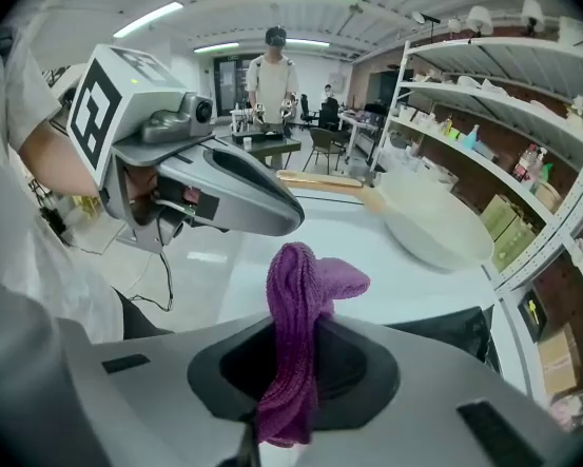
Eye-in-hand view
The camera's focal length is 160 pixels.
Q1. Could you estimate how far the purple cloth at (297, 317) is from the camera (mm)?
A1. I'd estimate 84 mm.

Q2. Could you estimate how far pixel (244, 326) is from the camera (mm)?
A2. I'd estimate 76 mm.

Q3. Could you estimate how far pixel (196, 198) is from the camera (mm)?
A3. I'd estimate 99 mm.

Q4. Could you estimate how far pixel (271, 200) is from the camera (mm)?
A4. I'd estimate 112 mm.

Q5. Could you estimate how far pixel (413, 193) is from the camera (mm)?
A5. I'd estimate 377 mm.

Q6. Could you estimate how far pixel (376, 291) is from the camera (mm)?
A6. I'd estimate 233 mm.

